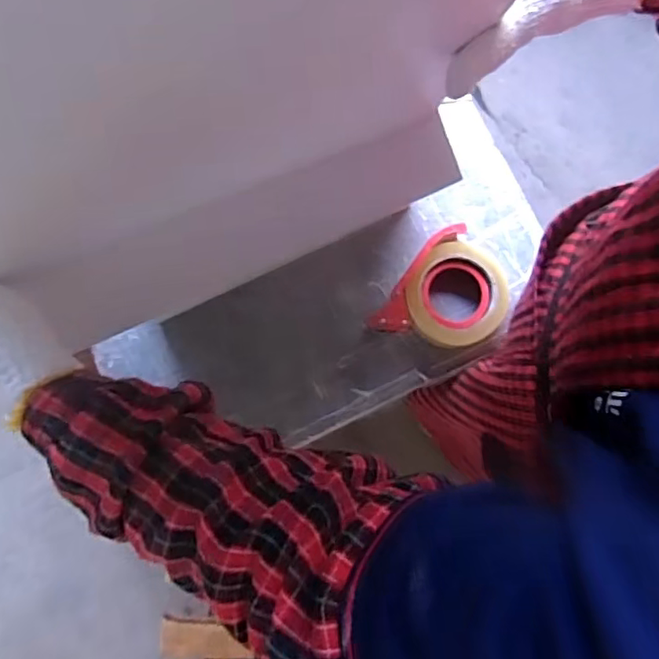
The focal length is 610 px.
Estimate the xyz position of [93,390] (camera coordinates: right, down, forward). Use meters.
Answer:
(-0.125, 0.030, 0.344)

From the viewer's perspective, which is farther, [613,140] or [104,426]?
[613,140]

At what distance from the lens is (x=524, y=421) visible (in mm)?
451

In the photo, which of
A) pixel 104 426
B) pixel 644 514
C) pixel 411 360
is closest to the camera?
pixel 644 514

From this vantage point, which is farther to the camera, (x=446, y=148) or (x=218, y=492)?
(x=446, y=148)

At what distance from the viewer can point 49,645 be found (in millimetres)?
1263

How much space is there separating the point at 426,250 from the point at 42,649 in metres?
1.117

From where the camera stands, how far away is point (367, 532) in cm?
26.8

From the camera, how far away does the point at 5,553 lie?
48.89 inches

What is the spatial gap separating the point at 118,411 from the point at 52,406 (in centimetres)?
3.7

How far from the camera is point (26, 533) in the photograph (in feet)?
4.111

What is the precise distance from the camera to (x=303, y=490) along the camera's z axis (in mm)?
311

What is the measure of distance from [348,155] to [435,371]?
1.021 feet

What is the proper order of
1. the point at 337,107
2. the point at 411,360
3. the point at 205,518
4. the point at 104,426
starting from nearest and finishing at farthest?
1. the point at 205,518
2. the point at 104,426
3. the point at 337,107
4. the point at 411,360

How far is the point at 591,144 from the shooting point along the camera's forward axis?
1.255 meters

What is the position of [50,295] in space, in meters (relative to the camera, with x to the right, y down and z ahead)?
(-0.163, -0.023, 0.375)

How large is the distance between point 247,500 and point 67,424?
0.105 m

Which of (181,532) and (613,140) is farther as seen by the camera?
(613,140)

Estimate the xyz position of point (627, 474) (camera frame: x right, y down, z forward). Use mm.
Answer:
(95, 45, 193)

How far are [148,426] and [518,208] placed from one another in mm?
495

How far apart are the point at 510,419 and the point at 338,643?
262mm

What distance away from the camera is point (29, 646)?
126.3 centimetres

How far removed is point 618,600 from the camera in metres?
0.161
